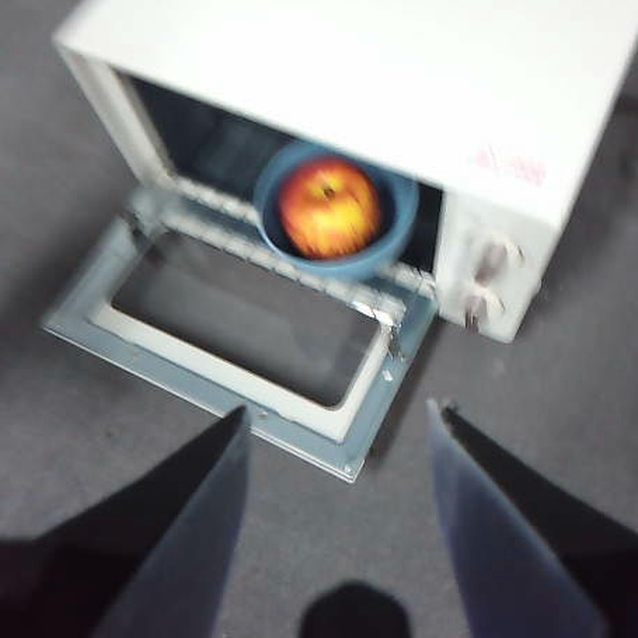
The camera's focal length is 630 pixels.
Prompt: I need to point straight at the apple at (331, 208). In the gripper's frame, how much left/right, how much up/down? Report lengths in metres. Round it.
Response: 0.01 left, 0.03 down

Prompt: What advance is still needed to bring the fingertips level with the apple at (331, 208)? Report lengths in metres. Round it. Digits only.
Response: 0.32

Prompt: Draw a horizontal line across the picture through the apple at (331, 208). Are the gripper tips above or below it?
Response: below

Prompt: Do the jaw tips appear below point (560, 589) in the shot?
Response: no

